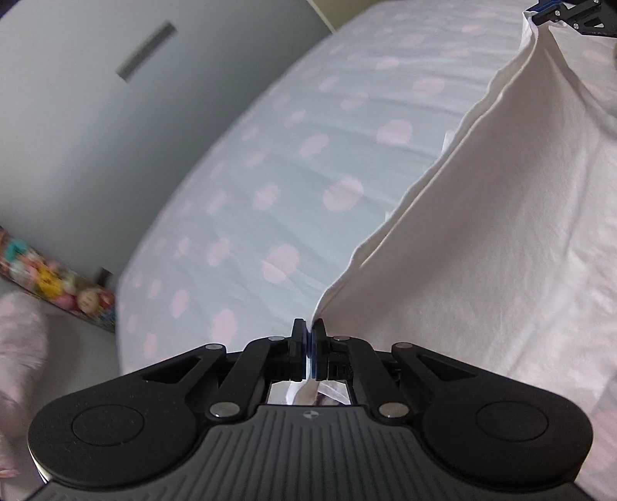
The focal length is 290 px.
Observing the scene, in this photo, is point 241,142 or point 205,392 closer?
point 205,392

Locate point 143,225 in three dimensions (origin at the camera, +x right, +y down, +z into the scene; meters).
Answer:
(-1.020, -0.177, 1.527)

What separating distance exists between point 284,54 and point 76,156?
1335mm

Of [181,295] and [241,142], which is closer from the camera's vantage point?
[181,295]

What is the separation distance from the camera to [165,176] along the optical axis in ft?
4.752

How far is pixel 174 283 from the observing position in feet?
1.892

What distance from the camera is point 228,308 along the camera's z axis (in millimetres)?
424

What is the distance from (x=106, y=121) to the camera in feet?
3.643

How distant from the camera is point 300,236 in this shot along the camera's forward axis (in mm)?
404

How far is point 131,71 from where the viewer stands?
1.044 m

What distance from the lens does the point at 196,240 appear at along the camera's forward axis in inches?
23.70

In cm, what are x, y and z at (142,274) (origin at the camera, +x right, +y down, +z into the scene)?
(-48.8, 5.9, 72.8)

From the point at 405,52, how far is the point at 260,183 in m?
0.442

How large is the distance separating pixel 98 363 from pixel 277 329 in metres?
1.628

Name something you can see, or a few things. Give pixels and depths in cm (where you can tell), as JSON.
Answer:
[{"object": "white garment", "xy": [482, 239]}, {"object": "handle", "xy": [147, 49], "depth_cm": 102.2}]

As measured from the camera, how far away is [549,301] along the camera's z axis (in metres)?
0.177

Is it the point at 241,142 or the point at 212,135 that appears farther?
the point at 212,135

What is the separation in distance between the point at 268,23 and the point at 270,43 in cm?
13.7
